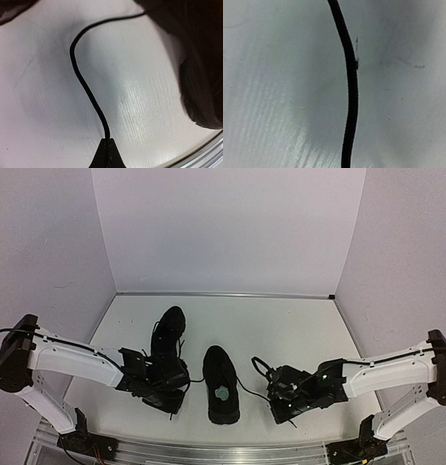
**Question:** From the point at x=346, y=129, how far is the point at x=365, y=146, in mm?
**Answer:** Around 17 mm.

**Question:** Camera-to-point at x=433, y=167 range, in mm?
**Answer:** Around 137 mm.

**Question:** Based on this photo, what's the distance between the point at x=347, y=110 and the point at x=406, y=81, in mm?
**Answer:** Around 40 mm.

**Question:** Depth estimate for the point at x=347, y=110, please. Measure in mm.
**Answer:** Around 136 mm.

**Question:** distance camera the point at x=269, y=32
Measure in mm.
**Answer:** Around 133 mm.

